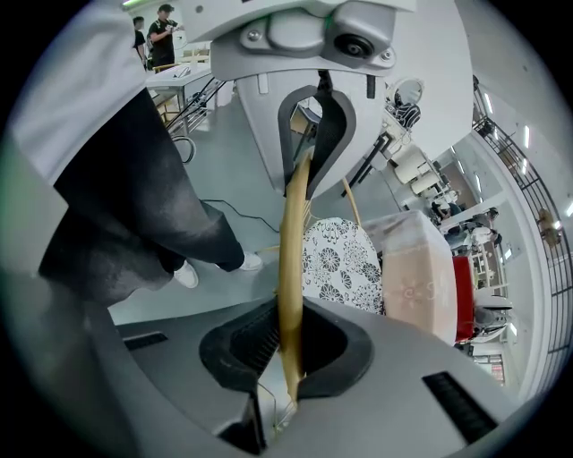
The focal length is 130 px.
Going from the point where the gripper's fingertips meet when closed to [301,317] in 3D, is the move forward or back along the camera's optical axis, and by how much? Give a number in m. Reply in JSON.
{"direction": "back", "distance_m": 0.019}

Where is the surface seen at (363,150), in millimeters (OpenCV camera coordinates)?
(56, -59, 86)

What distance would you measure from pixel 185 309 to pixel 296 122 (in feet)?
5.893

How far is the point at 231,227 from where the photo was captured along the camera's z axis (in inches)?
31.36

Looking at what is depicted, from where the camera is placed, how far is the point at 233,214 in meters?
0.830

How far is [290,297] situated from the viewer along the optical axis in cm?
8.9

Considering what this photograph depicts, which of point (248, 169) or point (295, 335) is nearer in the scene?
point (295, 335)

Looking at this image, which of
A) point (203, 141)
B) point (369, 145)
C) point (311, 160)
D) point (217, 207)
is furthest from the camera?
point (203, 141)

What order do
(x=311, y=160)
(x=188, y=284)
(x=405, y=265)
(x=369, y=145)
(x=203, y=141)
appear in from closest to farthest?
(x=369, y=145) → (x=311, y=160) → (x=405, y=265) → (x=188, y=284) → (x=203, y=141)

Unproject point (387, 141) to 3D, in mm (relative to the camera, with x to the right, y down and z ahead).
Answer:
(966, -863, 1022)

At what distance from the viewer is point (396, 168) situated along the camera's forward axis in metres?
2.332

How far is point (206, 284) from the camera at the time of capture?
635 mm

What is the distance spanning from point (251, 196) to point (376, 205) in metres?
1.509

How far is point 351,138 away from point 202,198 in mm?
947

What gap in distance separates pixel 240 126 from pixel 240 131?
0.356ft

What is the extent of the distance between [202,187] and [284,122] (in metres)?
0.960

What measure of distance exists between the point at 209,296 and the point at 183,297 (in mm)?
144

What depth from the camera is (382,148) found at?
108.1 centimetres

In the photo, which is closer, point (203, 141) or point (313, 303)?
point (313, 303)

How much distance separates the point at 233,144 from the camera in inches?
40.79

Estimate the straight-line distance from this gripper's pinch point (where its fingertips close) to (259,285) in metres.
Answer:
0.706

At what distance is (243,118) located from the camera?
122.9 centimetres

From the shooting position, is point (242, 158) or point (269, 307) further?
point (242, 158)

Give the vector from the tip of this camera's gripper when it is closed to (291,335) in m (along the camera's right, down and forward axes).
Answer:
(0.009, 0.024, -0.022)

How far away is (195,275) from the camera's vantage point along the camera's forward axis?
2.001ft

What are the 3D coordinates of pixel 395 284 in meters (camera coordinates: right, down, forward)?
(0.429, 0.223, 0.443)

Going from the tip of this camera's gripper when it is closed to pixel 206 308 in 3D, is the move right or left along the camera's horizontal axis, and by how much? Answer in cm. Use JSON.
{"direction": "left", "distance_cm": 43.1}
